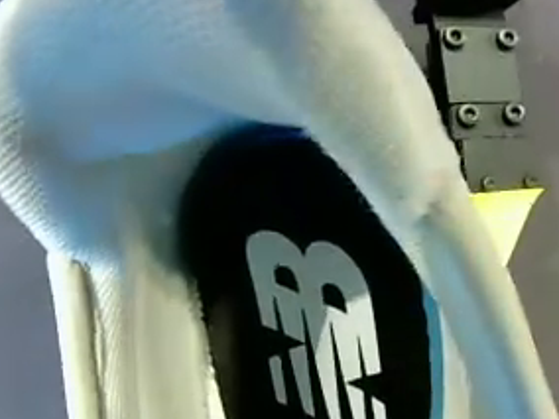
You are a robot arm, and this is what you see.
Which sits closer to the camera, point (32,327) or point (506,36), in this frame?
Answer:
point (506,36)
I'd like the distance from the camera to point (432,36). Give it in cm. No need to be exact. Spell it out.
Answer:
ten centimetres
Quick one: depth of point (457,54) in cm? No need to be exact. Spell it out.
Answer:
nine centimetres
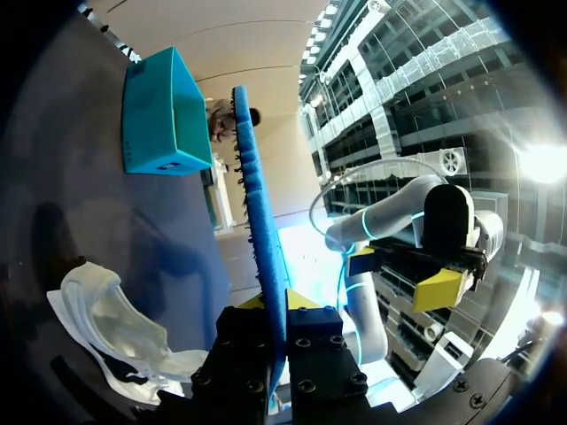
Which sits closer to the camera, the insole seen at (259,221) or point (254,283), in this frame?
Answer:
the insole seen at (259,221)
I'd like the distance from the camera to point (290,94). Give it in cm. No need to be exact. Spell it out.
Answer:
two hundred seventeen centimetres
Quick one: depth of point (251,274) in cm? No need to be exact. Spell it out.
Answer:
two hundred twenty-six centimetres
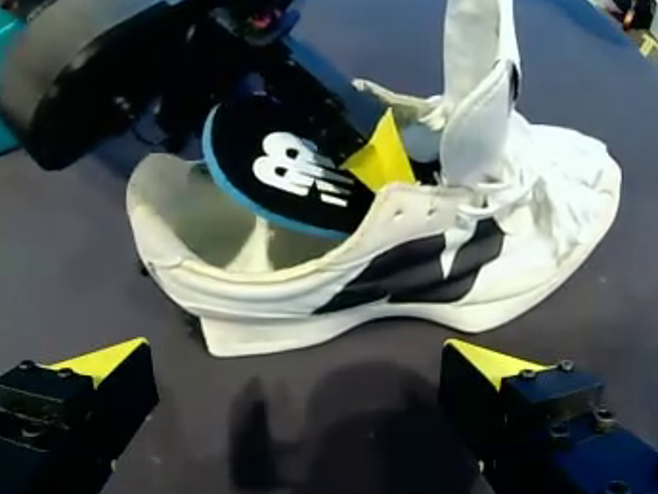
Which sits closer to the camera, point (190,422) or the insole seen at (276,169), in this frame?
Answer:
the insole seen at (276,169)
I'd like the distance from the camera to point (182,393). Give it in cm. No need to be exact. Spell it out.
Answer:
twenty-three centimetres
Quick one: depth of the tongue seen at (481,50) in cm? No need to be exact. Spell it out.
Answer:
fourteen centimetres
